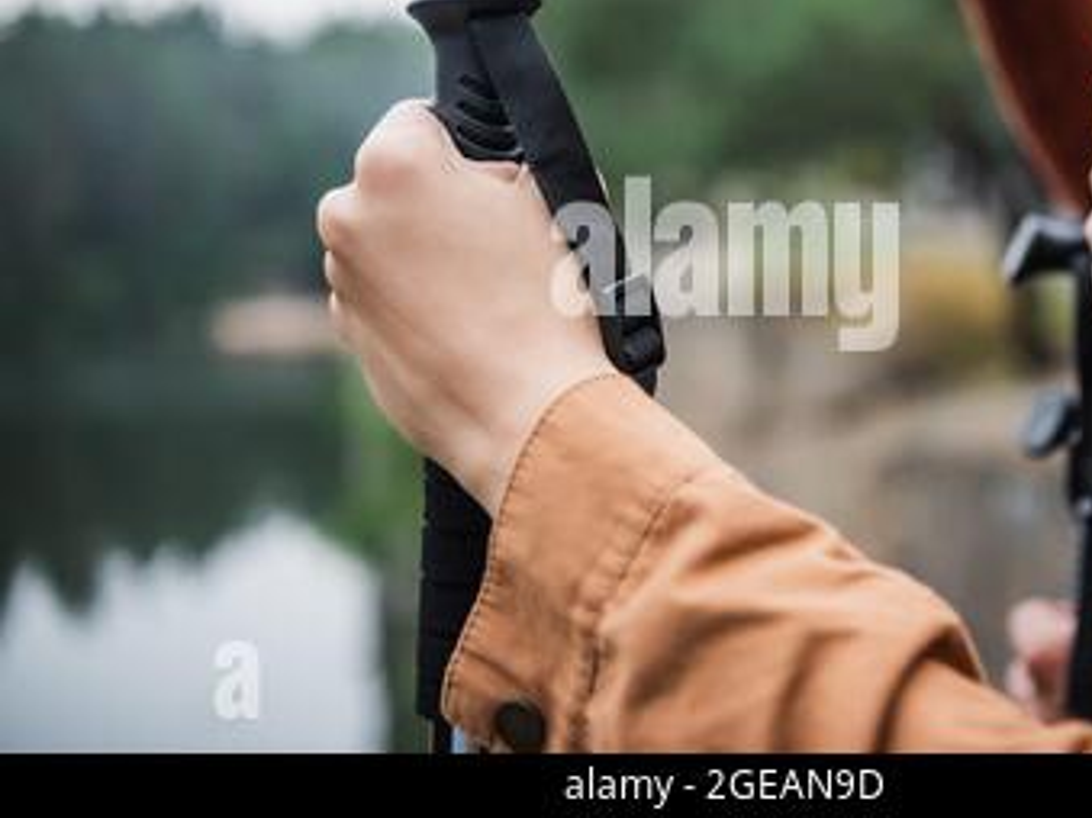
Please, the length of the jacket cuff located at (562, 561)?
12.2 cm
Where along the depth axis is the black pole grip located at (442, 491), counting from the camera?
78.7 cm
